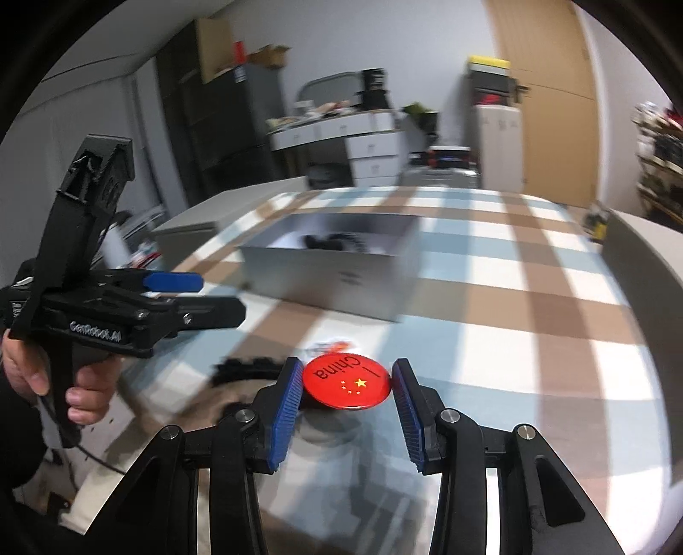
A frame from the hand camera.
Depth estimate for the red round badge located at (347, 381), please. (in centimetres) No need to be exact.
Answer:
It's roughly 12 cm from the lens.
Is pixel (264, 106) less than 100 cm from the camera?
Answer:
Nope
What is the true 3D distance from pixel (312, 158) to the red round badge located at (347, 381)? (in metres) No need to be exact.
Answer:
Just about 2.38 m.
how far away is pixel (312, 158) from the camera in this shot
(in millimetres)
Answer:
Depth: 2101 mm.
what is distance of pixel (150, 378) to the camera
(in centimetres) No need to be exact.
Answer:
Approximately 21 cm.
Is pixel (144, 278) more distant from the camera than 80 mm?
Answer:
Yep
